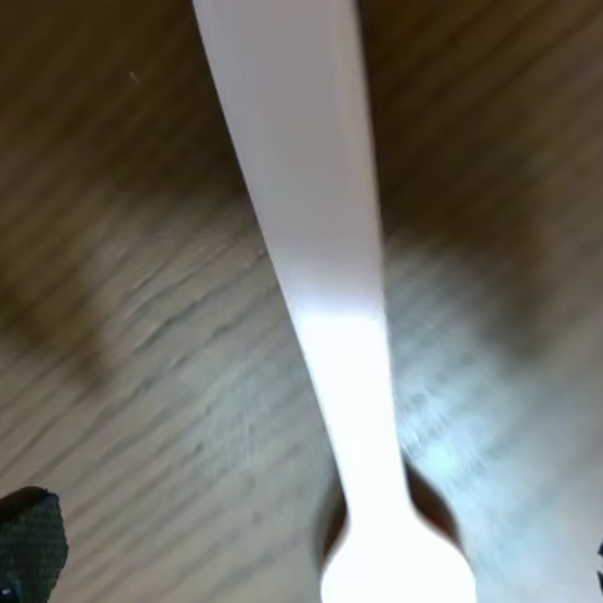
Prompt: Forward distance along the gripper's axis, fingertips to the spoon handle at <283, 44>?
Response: Roughly 0.024 m ahead of the tips.

